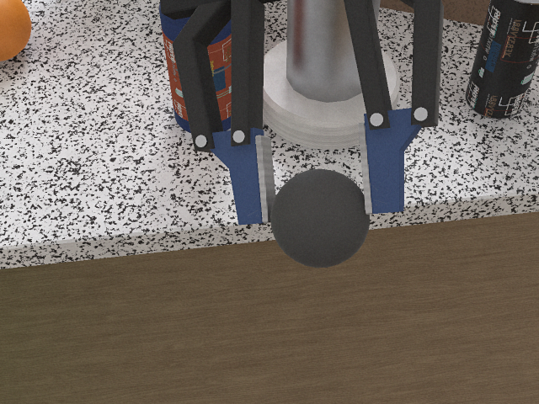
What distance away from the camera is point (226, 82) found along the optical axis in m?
0.631

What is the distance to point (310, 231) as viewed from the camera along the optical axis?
0.824ft

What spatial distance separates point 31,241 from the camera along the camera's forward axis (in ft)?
1.950

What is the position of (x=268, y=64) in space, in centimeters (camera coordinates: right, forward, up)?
(-0.1, 67.7, 12.7)

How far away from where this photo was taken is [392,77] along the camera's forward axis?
66.5 centimetres

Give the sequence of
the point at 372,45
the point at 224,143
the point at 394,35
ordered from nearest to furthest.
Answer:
1. the point at 372,45
2. the point at 224,143
3. the point at 394,35

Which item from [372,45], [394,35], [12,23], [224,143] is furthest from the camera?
[394,35]

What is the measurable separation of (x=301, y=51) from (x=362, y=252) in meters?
1.115

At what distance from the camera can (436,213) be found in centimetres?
62.9

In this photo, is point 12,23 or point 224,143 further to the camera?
point 12,23

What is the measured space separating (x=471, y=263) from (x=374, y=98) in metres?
1.486

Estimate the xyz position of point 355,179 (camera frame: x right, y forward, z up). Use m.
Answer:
(0.074, 0.634, 0.019)

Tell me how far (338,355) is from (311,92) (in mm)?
981

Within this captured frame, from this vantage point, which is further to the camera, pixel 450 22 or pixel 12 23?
pixel 450 22

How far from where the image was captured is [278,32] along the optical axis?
763 millimetres

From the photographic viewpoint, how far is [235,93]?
0.269 meters

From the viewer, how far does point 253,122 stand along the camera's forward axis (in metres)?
0.272

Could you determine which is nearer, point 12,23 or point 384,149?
point 384,149

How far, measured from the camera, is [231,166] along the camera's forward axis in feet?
0.894

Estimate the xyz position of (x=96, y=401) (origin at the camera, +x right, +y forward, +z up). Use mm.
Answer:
(-345, 1464, -396)

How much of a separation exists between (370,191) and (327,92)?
389mm

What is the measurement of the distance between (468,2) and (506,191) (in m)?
0.233

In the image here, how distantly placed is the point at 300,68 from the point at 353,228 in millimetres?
396
